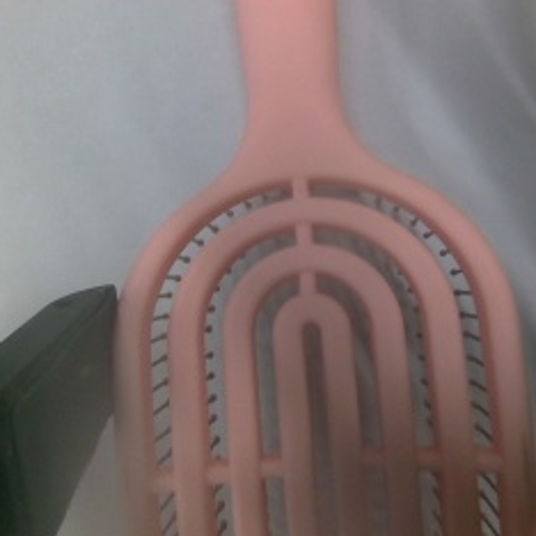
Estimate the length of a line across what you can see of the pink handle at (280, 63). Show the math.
True size ≈ 1.6 cm
Edge pixels: (246, 67), (335, 59)
Apparent size = sqrt((335 - 246)^2 + (67 - 59)^2) = 89 px
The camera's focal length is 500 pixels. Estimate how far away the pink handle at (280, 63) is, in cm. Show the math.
Distance from the camera = focal length * true size / apparent size = 500 * 1.6 / 89 = 9.0 cm
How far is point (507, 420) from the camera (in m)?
0.071
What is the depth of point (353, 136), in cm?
8.6
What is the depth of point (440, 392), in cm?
7.2
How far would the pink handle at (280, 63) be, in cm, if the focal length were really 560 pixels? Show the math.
Distance from the camera = focal length * true size / apparent size = 560 * 1.6 / 89 = 10.1 cm
